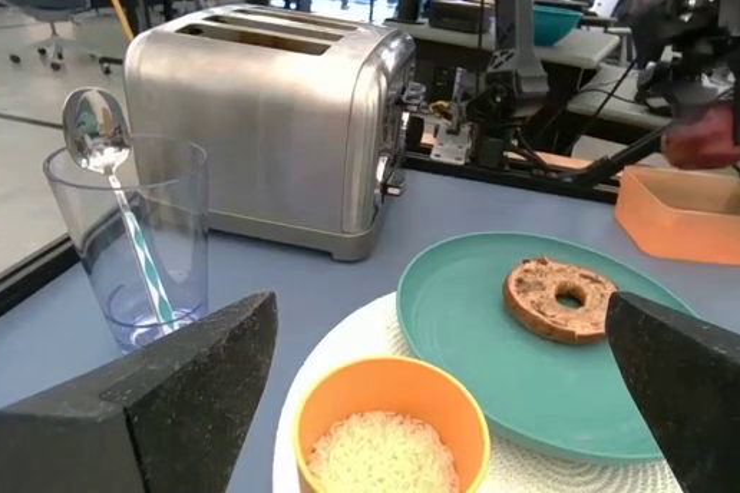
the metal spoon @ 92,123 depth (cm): 27.1
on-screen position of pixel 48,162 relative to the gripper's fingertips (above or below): above
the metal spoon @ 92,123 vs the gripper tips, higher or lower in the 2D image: higher
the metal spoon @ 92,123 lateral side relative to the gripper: left
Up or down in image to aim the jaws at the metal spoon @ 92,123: up
